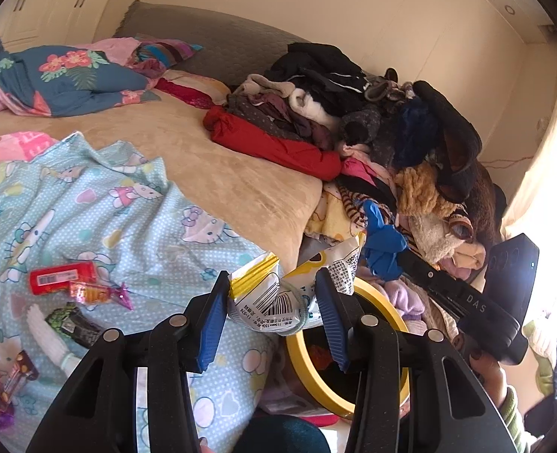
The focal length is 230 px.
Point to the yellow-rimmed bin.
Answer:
[346, 396]

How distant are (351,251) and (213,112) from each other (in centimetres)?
81.3

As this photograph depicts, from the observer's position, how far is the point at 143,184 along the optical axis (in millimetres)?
379

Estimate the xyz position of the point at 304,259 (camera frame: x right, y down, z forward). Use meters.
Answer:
(0.104, 0.131, 0.898)

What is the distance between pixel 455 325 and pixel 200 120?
1301 mm

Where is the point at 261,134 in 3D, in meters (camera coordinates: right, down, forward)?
(-0.056, -0.315, 0.744)

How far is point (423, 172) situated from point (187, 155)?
2.646 ft

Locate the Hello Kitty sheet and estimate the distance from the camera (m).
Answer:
[84,216], 0.250 m

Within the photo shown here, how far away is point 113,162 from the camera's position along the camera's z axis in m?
0.368

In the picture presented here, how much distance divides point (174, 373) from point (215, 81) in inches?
57.85

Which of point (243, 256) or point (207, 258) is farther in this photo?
point (243, 256)

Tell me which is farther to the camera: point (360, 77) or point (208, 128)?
point (360, 77)

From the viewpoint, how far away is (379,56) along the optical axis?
1160mm

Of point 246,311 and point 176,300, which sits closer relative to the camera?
point 246,311

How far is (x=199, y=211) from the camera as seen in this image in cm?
38.0

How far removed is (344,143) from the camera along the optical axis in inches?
32.91

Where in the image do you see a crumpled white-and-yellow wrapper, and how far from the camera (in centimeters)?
[271,299], 11.8 centimeters

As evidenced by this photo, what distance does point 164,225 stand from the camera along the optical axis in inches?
12.76

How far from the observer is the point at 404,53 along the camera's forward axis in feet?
3.588

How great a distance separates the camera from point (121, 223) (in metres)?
0.292
